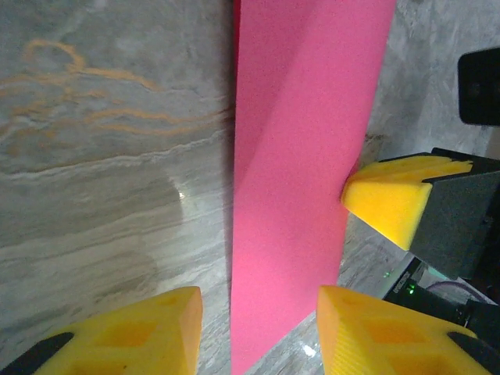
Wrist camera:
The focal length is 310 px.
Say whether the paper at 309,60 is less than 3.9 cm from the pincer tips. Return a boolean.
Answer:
False
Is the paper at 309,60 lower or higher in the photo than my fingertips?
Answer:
Higher
